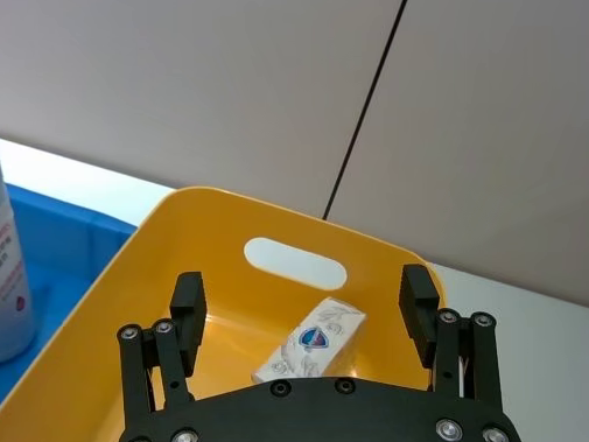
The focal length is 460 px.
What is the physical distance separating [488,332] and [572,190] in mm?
374

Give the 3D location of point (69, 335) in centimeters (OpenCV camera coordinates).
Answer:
(-10.7, 5.4, 21.4)

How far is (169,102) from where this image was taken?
0.449 metres

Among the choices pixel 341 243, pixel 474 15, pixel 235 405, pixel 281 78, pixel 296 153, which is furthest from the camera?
pixel 296 153

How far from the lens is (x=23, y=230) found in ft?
1.125

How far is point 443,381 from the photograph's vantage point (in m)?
0.133

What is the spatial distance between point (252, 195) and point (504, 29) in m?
0.286

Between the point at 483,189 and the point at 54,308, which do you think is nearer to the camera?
the point at 54,308

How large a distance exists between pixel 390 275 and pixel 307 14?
0.742ft

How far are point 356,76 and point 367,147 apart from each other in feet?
0.245

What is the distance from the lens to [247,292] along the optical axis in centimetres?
36.4

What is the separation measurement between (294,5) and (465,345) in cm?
32.1

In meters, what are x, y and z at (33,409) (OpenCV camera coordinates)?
(-0.115, 0.083, 0.196)

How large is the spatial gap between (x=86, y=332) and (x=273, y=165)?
11.43 inches

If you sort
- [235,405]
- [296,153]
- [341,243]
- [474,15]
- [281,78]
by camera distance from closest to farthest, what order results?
[235,405] → [341,243] → [474,15] → [281,78] → [296,153]

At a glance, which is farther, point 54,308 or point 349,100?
point 349,100

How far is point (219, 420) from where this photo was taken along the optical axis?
109 mm

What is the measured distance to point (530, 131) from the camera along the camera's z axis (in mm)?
420

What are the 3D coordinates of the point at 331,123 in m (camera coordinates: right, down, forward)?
(0.036, -0.095, 0.446)

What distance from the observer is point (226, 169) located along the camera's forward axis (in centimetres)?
49.2

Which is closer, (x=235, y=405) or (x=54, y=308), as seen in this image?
(x=235, y=405)

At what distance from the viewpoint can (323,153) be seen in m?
0.468

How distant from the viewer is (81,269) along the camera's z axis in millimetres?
363
